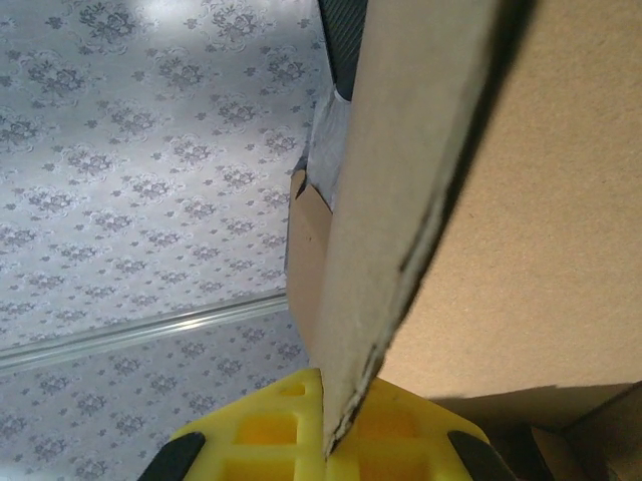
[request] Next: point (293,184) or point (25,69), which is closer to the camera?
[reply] Point (25,69).
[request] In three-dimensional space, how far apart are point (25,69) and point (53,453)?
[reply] ~0.635m.
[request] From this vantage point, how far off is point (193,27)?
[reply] ~0.427m.
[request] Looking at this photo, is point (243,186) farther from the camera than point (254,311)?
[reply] No.
